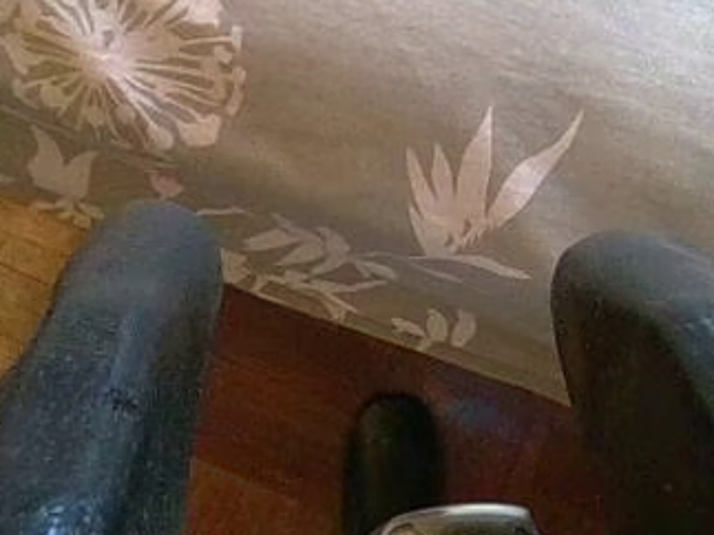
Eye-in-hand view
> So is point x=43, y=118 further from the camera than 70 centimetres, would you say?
No
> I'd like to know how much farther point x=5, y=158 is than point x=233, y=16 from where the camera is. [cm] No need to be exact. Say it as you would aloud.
Seven centimetres
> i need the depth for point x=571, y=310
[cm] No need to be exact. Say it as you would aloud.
Ten centimetres
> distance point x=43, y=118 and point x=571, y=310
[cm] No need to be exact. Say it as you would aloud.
Twenty-five centimetres
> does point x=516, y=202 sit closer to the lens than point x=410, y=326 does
Yes
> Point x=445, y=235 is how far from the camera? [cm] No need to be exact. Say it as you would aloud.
Twenty-nine centimetres
